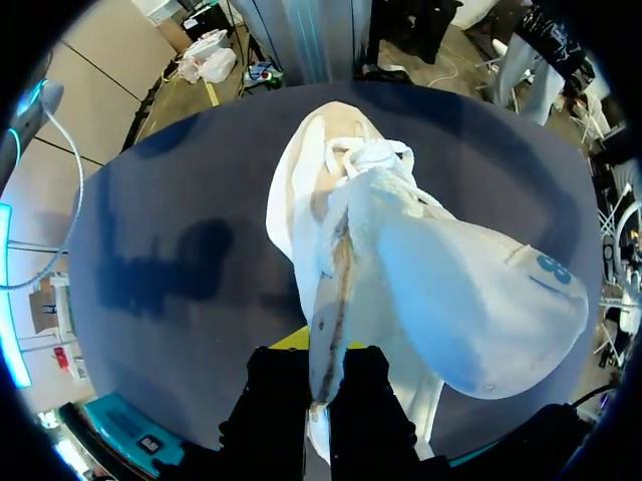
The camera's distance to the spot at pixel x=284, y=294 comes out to 23 centimetres.
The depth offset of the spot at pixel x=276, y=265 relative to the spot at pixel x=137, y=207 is -4 centimetres.
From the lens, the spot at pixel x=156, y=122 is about 126 centimetres away.
